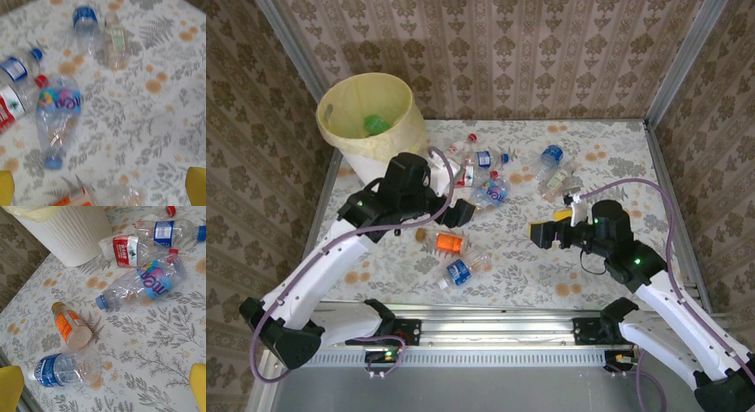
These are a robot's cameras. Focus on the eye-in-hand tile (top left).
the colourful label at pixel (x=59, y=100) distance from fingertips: 28.2 cm
